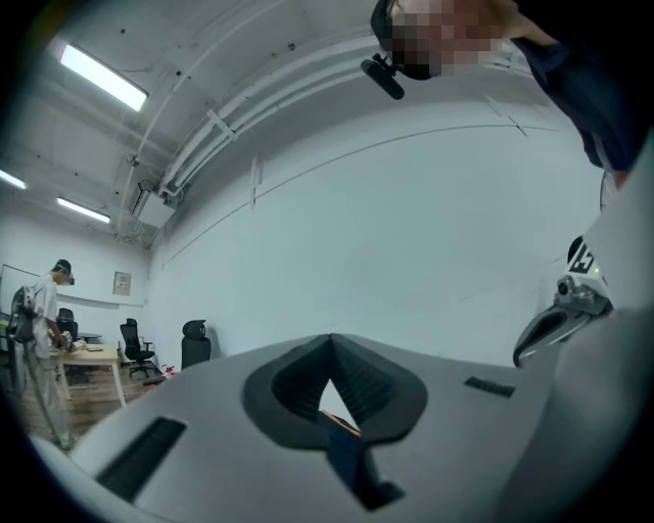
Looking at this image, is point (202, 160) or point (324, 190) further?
point (202, 160)

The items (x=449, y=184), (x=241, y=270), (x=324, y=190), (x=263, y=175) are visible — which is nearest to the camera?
(x=449, y=184)

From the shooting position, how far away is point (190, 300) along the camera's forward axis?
1.385 m

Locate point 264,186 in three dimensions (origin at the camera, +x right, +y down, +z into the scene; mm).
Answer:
(-535, -646, 1226)

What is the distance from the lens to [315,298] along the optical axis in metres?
0.843

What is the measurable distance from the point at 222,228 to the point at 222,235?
8.3cm

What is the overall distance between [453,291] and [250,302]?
121.6 centimetres

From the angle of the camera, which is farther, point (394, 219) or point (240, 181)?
point (240, 181)

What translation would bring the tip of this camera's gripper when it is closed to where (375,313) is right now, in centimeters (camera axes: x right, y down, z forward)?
(23.7, 20.7, 59.9)

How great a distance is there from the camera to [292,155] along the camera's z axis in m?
1.201

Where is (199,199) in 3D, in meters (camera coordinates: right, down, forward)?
(-1.839, -0.885, 1.806)

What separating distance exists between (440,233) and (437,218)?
3.38 inches

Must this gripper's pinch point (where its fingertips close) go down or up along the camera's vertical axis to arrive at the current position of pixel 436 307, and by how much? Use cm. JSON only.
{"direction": "down", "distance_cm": 17.1}

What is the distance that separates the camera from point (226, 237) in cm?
129.4

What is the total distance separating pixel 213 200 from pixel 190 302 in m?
1.244

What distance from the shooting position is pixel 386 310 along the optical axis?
2.273 ft

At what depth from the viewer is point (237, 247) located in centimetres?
119.4

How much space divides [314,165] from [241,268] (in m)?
0.968

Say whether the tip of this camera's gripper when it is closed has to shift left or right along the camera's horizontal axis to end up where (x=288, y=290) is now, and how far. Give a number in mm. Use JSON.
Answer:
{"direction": "left", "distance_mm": 232}

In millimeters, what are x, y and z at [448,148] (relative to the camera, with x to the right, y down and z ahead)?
(798, -725, 708)

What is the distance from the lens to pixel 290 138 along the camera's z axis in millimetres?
1288

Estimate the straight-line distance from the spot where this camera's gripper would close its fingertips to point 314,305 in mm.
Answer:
758

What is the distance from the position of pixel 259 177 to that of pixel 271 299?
1.163m

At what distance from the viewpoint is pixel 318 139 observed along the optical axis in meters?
1.134

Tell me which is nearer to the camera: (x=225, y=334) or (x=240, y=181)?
(x=225, y=334)

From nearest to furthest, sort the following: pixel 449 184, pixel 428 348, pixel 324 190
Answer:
pixel 428 348 → pixel 449 184 → pixel 324 190

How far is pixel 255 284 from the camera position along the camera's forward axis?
1030 millimetres
